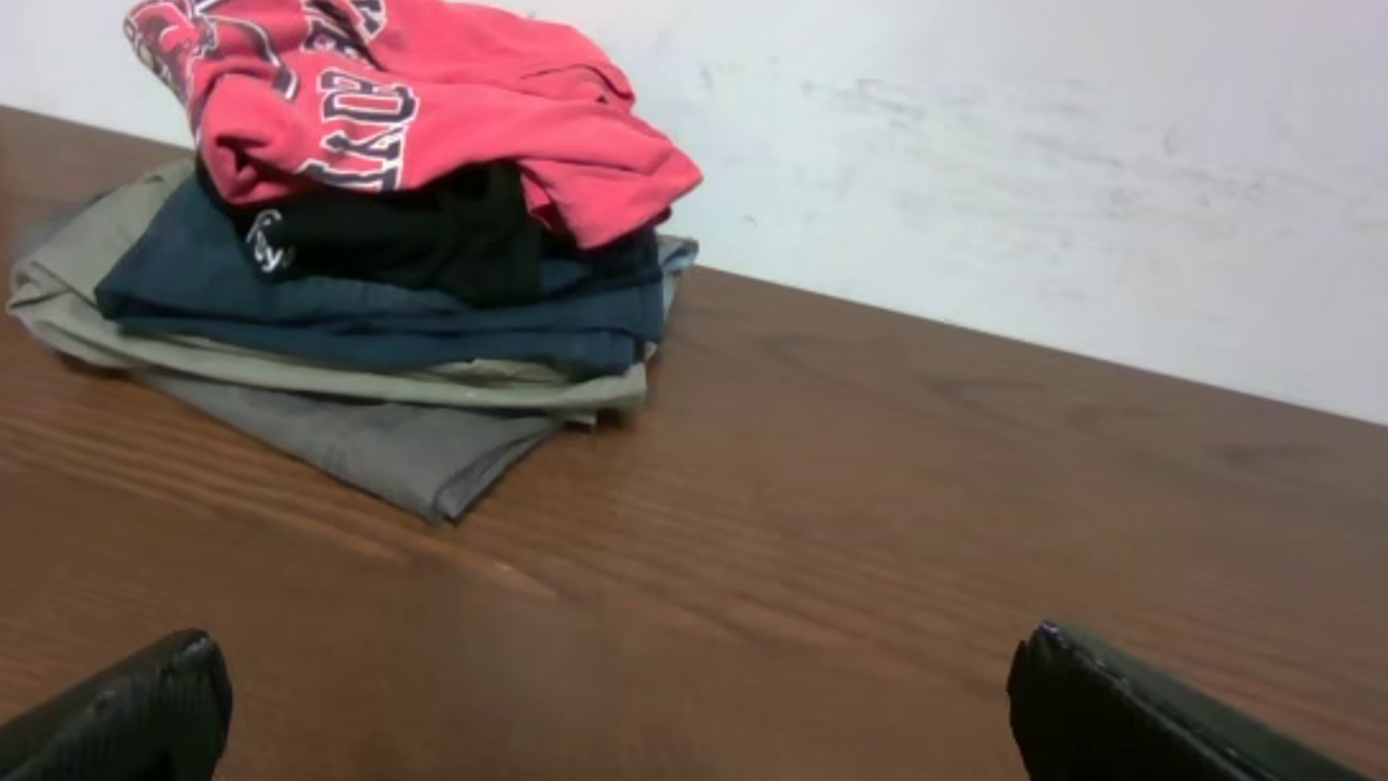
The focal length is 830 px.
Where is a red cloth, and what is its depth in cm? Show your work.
Pixel: (358, 85)
Endpoints: (156, 72), (659, 134)
Size in the image = √((659 - 156)² + (134 - 72)²) = 507 px
Real size ≈ 21.8 cm
Distance = focal length · real size / size in the image = 830 · 21.8 / 507 = 35.7 cm
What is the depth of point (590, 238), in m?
0.370
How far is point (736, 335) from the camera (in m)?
0.527
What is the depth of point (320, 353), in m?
0.351
